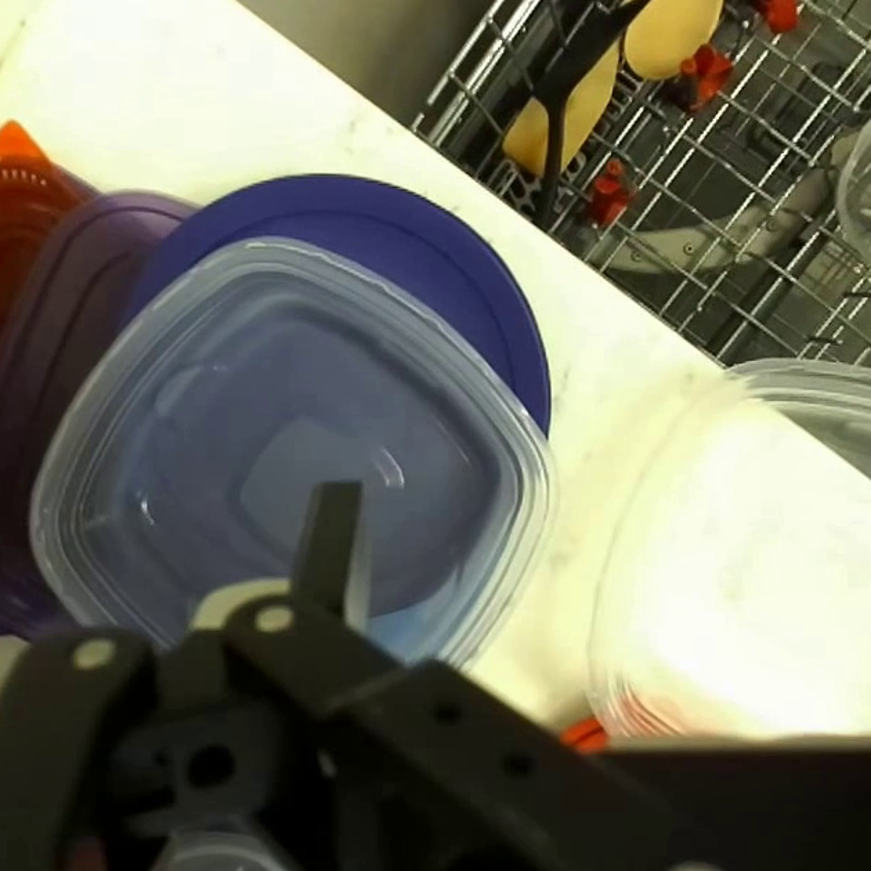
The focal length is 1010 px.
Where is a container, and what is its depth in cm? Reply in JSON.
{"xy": [286, 380], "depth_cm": 43.8}
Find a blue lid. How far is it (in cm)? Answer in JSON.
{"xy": [360, 217], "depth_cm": 42.2}
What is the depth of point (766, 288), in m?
0.831
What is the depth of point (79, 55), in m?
0.464
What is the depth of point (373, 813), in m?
0.097
